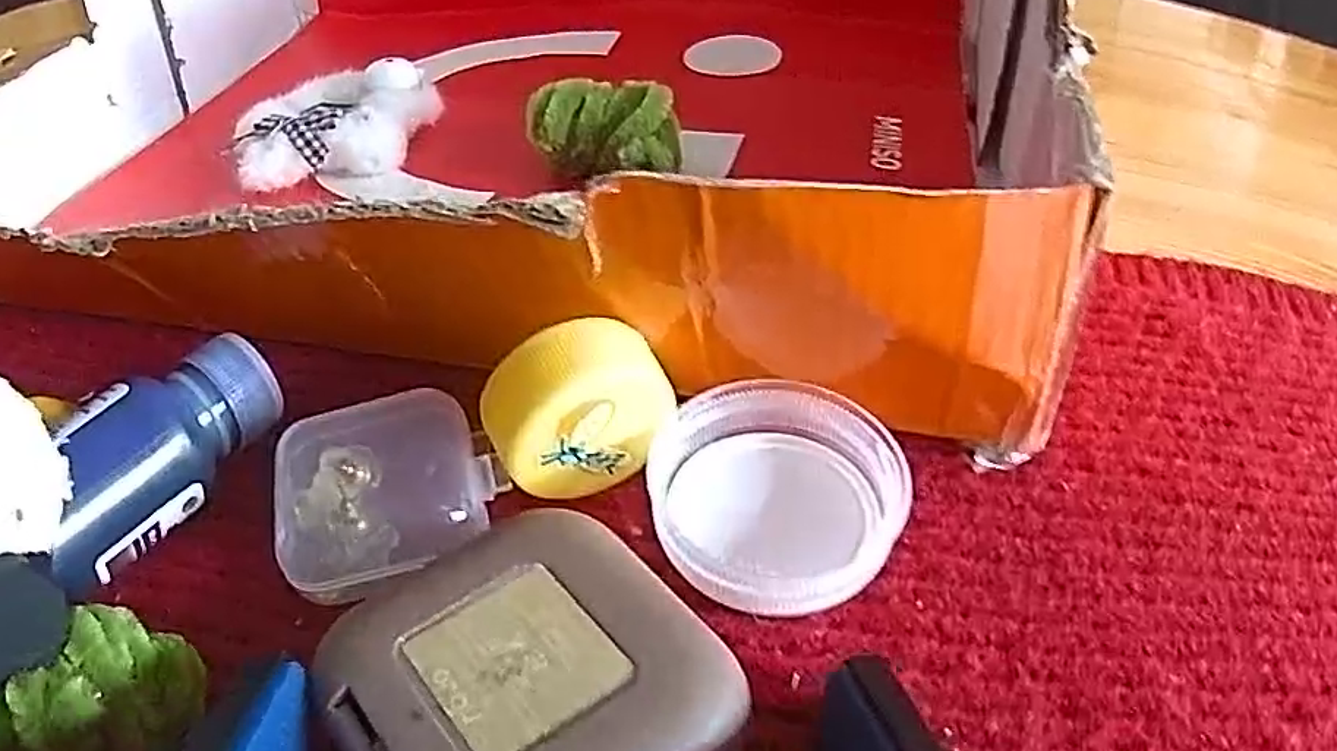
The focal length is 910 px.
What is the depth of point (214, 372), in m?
0.154
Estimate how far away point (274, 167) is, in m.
0.227
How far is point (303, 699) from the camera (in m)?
0.113
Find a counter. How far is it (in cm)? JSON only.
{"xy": [1302, 557], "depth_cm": 12.2}
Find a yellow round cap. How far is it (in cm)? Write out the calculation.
Location: (580, 413)
Edge pixels: (492, 450), (661, 365)
Size in the image = √((661 - 492)² + (450 - 365)²) = 189 px
Physical size ≈ 2.9 cm
Distance = focal length × physical size / size in the image = 910 × 2.9 / 189 = 14.0 cm
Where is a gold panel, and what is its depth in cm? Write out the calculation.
Location: (533, 706)
Edge pixels: (441, 711), (586, 612)
Size in the image = √((586 - 441)² + (711 - 612)²) = 176 px
Physical size ≈ 2.2 cm
Distance = focal length × physical size / size in the image = 910 × 2.2 / 176 = 11.4 cm
